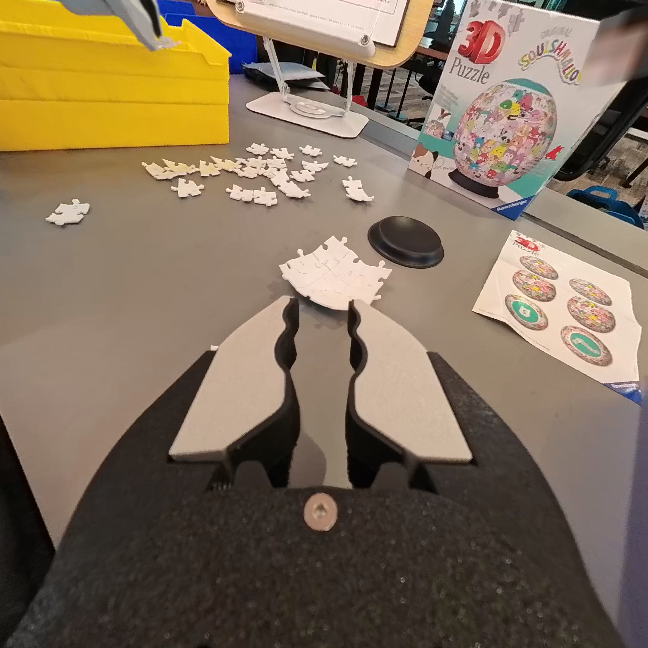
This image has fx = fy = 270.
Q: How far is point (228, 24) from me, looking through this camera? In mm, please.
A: 424 mm
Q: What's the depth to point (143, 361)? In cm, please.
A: 18.3 cm
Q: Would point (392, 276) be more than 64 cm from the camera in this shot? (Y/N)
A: N
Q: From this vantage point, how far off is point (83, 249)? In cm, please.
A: 23.6 cm
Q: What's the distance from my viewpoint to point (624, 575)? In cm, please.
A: 14.9 cm
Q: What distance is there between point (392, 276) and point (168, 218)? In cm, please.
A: 23.9 cm
